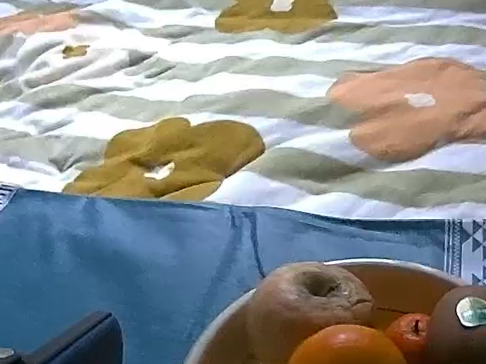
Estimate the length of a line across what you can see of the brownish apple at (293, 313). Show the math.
True size ~ 7.1 cm
Opposite edges: (250, 339), (356, 277)
Size in pixels = sqrt((356 - 250)**2 + (339 - 277)**2) = 123 px
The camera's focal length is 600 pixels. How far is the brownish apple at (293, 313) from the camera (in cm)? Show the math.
Depth = focal length * true size / size in pixels = 600 * 7.1 / 123 = 34.6 cm
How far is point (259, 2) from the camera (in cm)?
131.0
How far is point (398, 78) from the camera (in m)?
1.004
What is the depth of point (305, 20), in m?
1.221
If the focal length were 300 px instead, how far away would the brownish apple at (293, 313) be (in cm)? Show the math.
Depth = focal length * true size / size in pixels = 300 * 7.1 / 123 = 17.3 cm
